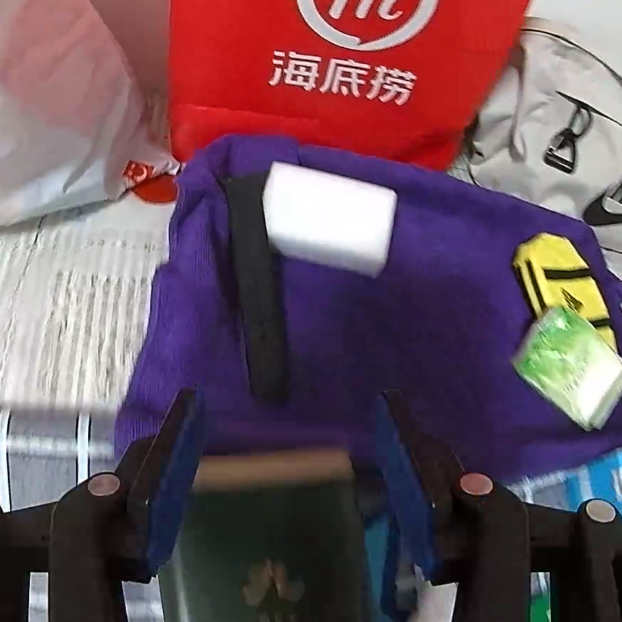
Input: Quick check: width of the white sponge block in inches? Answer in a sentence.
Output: The physical width of the white sponge block comes out to 2.2 inches.
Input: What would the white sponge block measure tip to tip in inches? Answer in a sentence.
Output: Judging from the image, the white sponge block is about 3.1 inches long.
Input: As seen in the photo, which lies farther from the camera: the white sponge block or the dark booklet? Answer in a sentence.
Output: Of the white sponge block and the dark booklet, the more distant from the viewpoint is the white sponge block.
